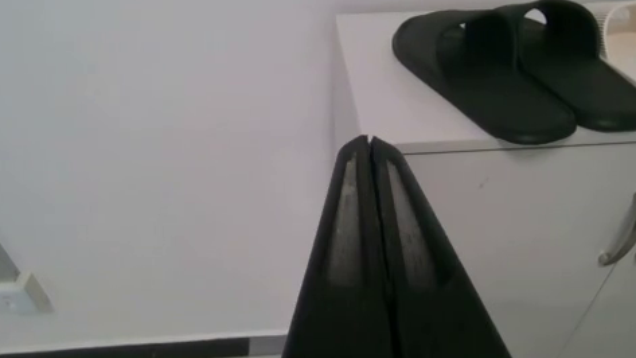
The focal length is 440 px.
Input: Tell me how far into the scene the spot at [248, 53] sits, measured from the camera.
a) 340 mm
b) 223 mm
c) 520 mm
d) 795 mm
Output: c) 520 mm
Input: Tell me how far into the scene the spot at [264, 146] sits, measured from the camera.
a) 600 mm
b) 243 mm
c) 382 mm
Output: a) 600 mm
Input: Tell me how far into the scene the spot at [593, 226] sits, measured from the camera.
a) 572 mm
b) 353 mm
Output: b) 353 mm
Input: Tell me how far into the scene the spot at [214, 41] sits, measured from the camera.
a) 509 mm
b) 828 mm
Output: a) 509 mm
